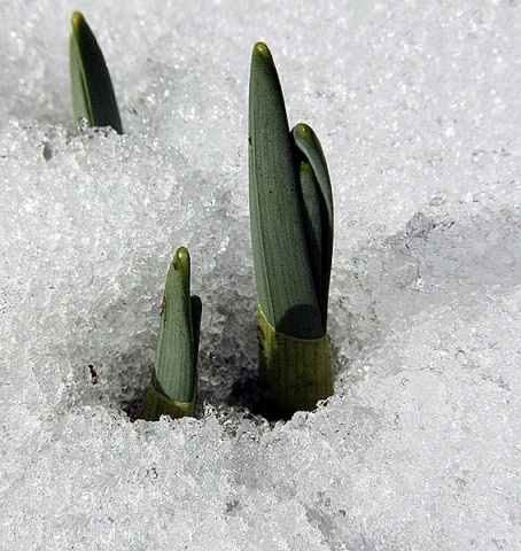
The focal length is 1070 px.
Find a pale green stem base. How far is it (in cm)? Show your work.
Position in the image: (294, 369)
Edge pixels: (258, 307), (316, 405)
Apparent span = sqrt((316 - 258)**2 + (405 - 307)**2) = 114 px
Physical span ~ 2.4 cm
Distance = focal length * physical span / apparent span = 1070 * 2.4 / 114 = 22.5 cm
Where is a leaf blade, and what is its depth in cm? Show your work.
Position in the image: (277, 208)
Edge pixels: (258, 43), (293, 334)
Apparent span = sqrt((293 - 258)**2 + (334 - 43)**2) = 293 px
Physical span ~ 5.6 cm
Distance = focal length * physical span / apparent span = 1070 * 5.6 / 293 = 20.5 cm
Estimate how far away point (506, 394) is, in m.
0.217
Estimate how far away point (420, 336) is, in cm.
23.0
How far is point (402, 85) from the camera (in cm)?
29.8
